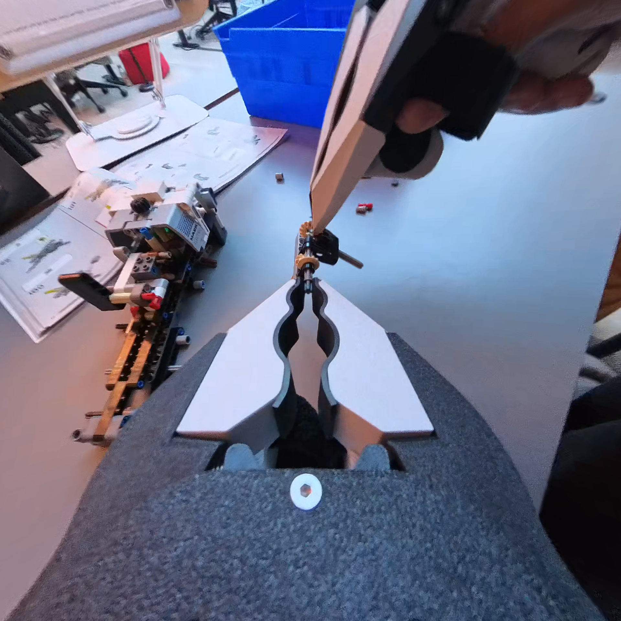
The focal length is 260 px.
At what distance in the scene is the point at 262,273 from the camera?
0.243 meters

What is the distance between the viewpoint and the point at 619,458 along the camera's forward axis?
13.2 cm

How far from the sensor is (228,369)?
3.21 inches

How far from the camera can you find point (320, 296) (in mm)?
121

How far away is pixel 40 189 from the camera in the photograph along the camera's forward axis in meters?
0.362

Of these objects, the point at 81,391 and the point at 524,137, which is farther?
the point at 524,137

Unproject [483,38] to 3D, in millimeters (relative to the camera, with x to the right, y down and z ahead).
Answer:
(62, -98, 94)

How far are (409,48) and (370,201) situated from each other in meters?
0.193

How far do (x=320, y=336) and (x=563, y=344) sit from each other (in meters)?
0.176

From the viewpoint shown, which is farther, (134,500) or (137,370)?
(137,370)

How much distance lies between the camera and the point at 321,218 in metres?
0.150

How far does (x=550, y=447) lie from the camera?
0.146 meters

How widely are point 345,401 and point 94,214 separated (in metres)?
0.378

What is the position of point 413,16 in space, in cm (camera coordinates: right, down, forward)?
(3.3, -9.4, 8.3)

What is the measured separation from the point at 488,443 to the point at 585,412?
15.8 cm

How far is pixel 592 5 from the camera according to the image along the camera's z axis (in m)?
0.088

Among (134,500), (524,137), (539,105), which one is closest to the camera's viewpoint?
(134,500)

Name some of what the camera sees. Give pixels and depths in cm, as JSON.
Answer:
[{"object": "half-built truck model", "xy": [157, 255], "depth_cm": 20.6}, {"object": "gear assembly", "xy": [316, 250], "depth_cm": 16.1}, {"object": "red-and-grey pin", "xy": [364, 208], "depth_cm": 26.3}, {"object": "grey table", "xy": [470, 268], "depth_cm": 21.5}, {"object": "blue bin", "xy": [285, 67], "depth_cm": 32.9}]
